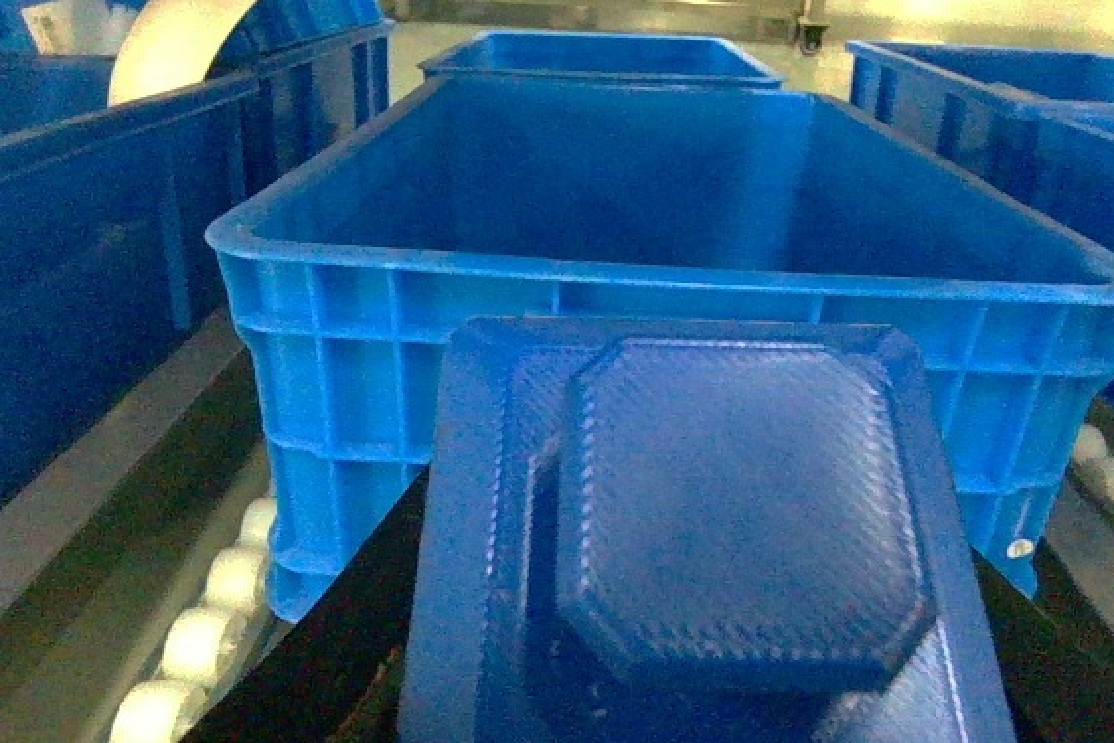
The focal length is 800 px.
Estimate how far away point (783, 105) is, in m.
0.629
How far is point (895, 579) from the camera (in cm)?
6.1
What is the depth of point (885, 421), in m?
0.067
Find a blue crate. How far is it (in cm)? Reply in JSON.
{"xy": [571, 619], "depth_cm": 5.8}
